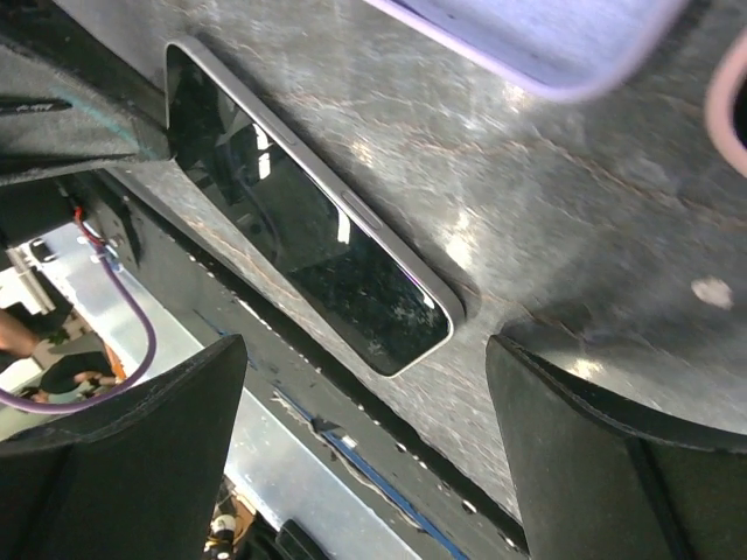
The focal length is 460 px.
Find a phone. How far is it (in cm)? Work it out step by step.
Location: (364, 280)
Opposite edges: (166, 84), (433, 351)
Apparent span = sqrt((433 - 166)**2 + (351 - 84)**2) = 378 px
Actual span ~ 14.7 cm
Depth = focal length * actual span / apparent span = 460 * 14.7 / 378 = 17.9 cm
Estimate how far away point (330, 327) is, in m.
0.223
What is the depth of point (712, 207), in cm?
8.9
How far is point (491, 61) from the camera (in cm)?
9.0
